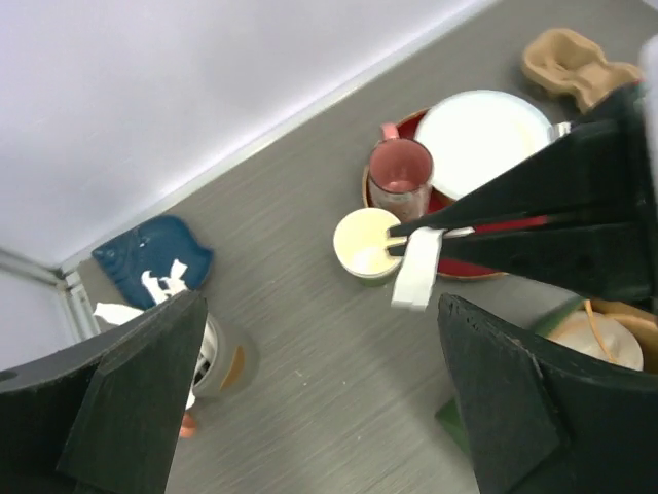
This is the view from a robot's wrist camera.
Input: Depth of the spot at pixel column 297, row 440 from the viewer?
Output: About 54.9 centimeters
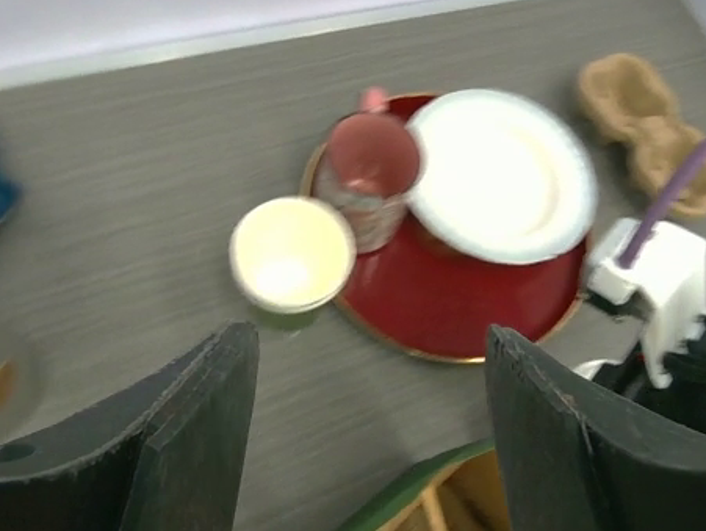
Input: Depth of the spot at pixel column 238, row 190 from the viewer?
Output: About 62.3 centimeters
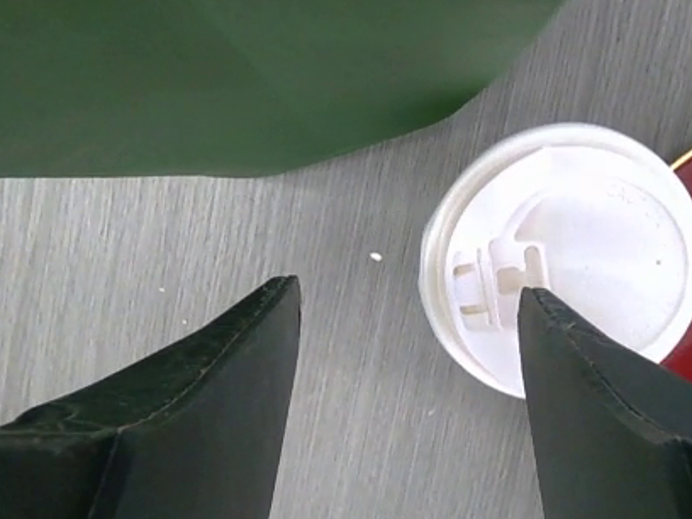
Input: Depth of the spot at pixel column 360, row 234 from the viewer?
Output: About 31.8 centimeters
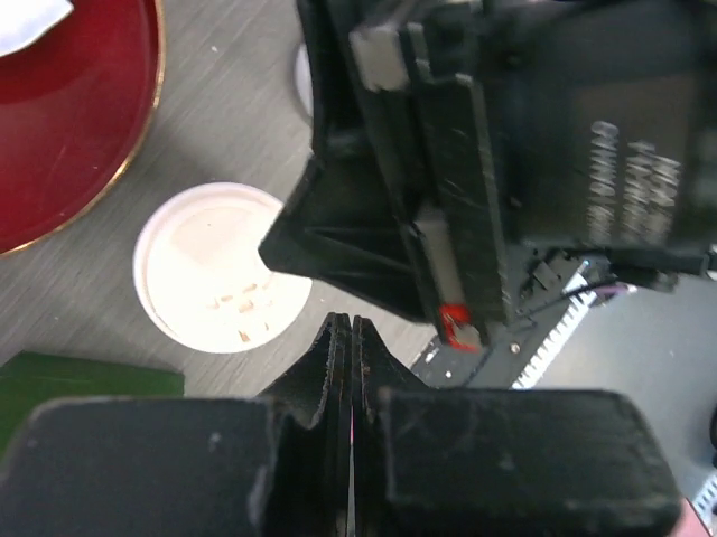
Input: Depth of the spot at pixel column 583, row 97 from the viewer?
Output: About 8.0 centimeters
